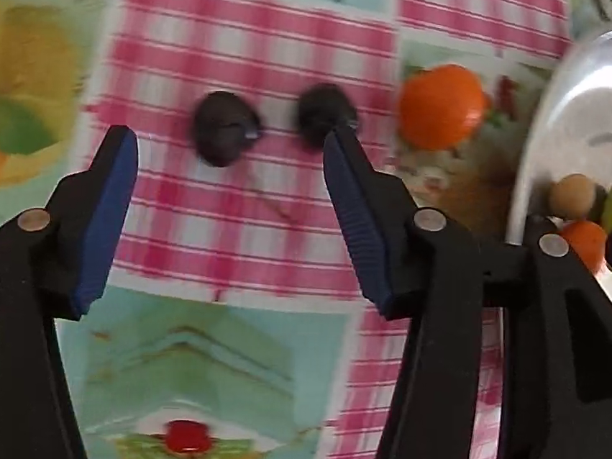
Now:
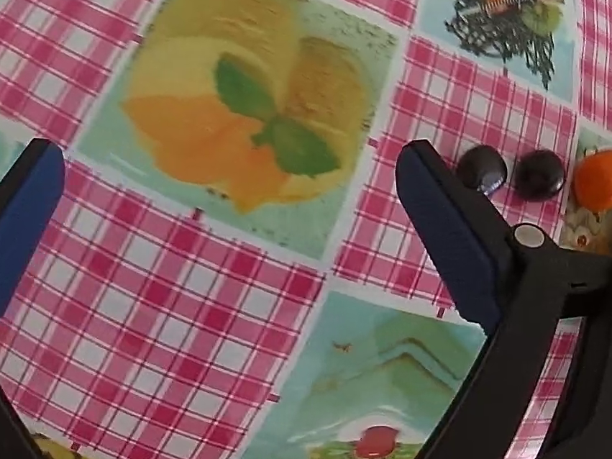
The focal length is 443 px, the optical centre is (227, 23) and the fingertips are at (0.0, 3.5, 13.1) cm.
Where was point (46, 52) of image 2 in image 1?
out of view
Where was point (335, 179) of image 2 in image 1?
[52, 154]
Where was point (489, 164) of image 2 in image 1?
[231, 112]
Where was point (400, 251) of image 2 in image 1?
[141, 228]
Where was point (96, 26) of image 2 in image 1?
out of view
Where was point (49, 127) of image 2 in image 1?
out of view
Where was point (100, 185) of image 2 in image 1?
out of view
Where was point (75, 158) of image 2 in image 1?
out of view
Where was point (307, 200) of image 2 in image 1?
[27, 180]
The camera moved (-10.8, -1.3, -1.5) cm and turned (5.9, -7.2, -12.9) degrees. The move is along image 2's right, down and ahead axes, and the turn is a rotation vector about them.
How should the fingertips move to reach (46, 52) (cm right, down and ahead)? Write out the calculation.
In image 1: out of view, so can't triangulate
Estimated depth ≈ 19.6 cm
Right of the camera ≈ -8.5 cm
Down from the camera ≈ 1.3 cm
Offset = (right, down, depth) − fingertips = (-8.5, 1.3, 19.6) − (0.0, 3.5, 13.1) = (-8.5, -2.2, 6.5) cm
If I closed now, would that point be between the fingertips? no
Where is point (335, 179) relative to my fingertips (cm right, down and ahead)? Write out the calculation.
In image 1: (52, 154)
Lens distortion: too large to triangulate
Estimated depth ≈ 18.0 cm
Right of the camera ≈ 4.7 cm
Down from the camera ≈ 6.8 cm
Offset = (right, down, depth) − fingertips = (4.7, 6.8, 18.0) − (0.0, 3.5, 13.1) = (4.7, 3.3, 4.9) cm
If I closed now, would that point be between the fingertips? no
